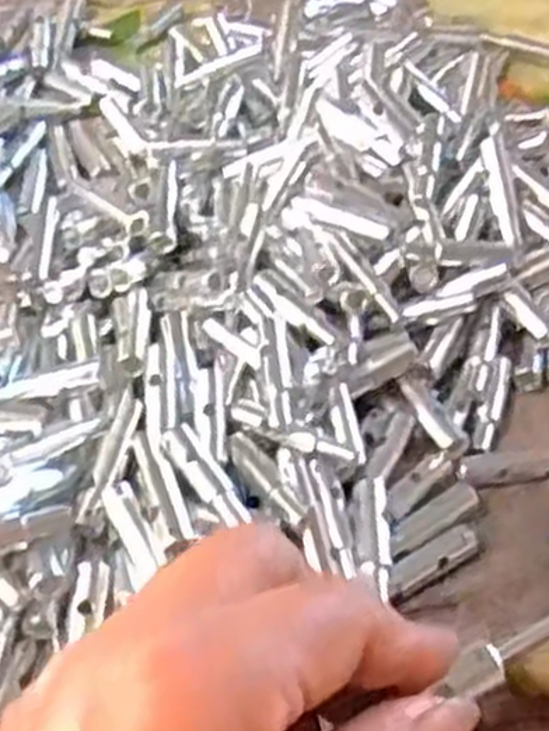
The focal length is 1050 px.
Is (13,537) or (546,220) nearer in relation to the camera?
(13,537)

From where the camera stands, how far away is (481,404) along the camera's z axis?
430 mm

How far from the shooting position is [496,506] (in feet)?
1.338

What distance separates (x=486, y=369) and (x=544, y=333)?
0.031 metres

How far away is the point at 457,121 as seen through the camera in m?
0.504

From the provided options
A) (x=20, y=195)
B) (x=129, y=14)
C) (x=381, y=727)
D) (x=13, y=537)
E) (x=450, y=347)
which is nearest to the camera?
(x=381, y=727)

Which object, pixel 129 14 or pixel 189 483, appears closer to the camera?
pixel 189 483

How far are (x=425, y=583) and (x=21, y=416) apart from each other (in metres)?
0.162

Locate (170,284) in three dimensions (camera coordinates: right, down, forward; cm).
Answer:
(-4.5, -3.5, 45.5)

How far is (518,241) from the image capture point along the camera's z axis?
466mm

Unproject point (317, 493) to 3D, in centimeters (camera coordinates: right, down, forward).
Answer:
(1.6, 4.7, 39.0)

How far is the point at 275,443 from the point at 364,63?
22.1 centimetres

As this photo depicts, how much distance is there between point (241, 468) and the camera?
1.274ft

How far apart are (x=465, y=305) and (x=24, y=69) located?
293 millimetres

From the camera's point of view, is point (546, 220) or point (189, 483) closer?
point (189, 483)

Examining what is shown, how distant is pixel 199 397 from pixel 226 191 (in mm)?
133

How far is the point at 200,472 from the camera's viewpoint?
1.209ft

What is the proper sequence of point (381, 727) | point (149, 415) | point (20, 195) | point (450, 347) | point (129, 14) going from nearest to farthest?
1. point (381, 727)
2. point (149, 415)
3. point (450, 347)
4. point (20, 195)
5. point (129, 14)

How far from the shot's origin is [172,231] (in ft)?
1.535

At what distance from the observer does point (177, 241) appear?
1.530 feet

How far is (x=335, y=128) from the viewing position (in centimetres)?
49.4

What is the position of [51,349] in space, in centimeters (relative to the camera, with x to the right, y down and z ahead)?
(-9.1, -0.7, 43.5)
